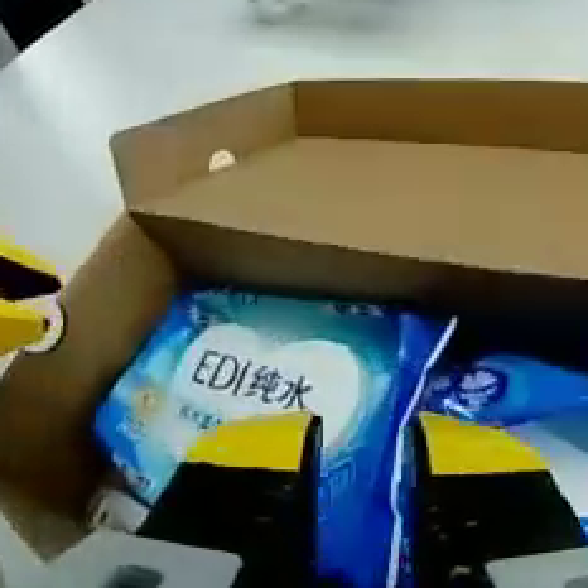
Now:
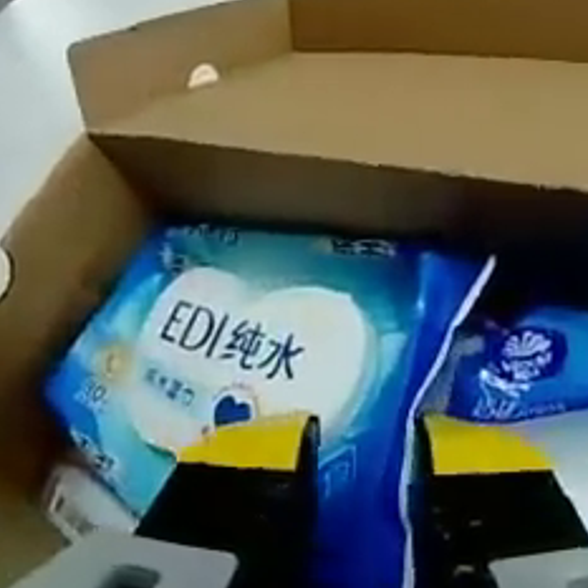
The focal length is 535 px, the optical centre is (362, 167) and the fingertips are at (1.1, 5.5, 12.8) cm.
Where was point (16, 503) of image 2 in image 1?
[63, 519]
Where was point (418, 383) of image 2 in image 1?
[401, 413]
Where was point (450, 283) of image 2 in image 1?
[424, 337]
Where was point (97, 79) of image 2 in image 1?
[134, 165]
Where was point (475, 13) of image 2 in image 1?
[447, 109]
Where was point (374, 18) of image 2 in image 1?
[368, 110]
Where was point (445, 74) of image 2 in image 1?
[420, 165]
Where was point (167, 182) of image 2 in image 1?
[195, 254]
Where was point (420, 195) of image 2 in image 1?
[402, 273]
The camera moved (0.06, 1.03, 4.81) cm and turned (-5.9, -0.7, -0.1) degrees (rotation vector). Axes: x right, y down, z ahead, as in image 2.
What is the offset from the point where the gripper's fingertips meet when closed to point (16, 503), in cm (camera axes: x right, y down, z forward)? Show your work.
Match in image 1: (63, 519)
Lens distortion: too large to triangulate
Depth ≈ 14.5 cm
Right of the camera ≈ -13.5 cm
Down from the camera ≈ 13.1 cm
Offset = (right, down, depth) - fingertips = (-13.5, 13.1, 14.5) - (1.1, 5.5, 12.8) = (-14.6, 7.6, 1.7) cm
If I closed now, would that point be between the fingertips? no
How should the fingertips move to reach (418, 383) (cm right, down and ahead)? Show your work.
Match in image 1: (401, 413)
Lens distortion: too large to triangulate
Depth ≈ 12.0 cm
Right of the camera ≈ 1.3 cm
Down from the camera ≈ 5.2 cm
Offset = (right, down, depth) - fingertips = (1.3, 5.2, 12.0) - (1.1, 5.5, 12.8) = (0.2, -0.3, -0.8) cm
If I closed now, would that point be between the fingertips? yes
